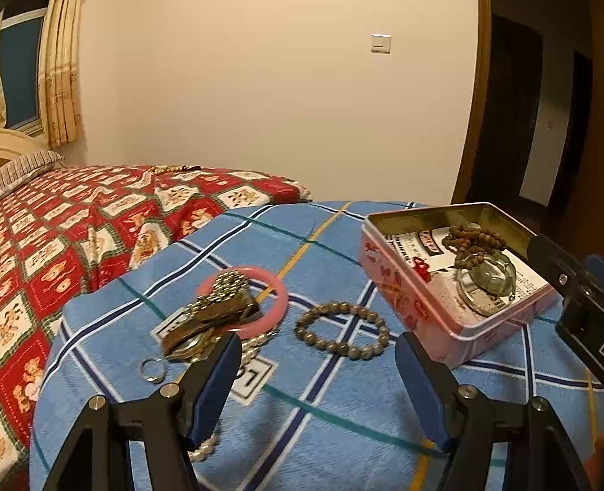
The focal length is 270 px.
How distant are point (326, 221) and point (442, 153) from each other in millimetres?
1087

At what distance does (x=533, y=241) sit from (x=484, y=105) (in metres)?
1.230

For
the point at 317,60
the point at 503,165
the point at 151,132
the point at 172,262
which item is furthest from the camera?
the point at 503,165

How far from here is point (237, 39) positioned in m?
1.144

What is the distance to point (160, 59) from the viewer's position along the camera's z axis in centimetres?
132.7

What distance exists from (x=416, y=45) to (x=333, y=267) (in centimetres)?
122.2

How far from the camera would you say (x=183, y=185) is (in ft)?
1.475

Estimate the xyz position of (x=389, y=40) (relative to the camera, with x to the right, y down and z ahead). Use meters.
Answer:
(0.374, -0.942, 0.931)

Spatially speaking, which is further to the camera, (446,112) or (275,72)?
(275,72)

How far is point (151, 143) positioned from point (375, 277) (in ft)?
6.689

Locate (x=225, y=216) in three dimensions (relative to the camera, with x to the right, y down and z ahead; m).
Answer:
(-0.094, -0.036, 0.325)

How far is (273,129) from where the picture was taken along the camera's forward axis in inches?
53.60

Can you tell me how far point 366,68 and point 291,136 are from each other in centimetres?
52.7

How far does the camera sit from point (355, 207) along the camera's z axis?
355mm

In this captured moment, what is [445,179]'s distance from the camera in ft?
3.812

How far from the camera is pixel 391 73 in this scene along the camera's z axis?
1.014m

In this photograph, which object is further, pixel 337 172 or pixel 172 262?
pixel 337 172

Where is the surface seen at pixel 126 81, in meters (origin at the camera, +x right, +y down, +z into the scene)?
(-1.373, -1.295, 1.487)

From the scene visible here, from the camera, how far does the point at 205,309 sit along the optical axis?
18.5 centimetres

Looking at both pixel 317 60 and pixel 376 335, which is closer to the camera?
pixel 376 335

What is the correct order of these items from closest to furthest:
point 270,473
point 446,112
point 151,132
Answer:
point 270,473
point 446,112
point 151,132

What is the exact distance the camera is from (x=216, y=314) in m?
0.179

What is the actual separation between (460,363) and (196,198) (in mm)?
404
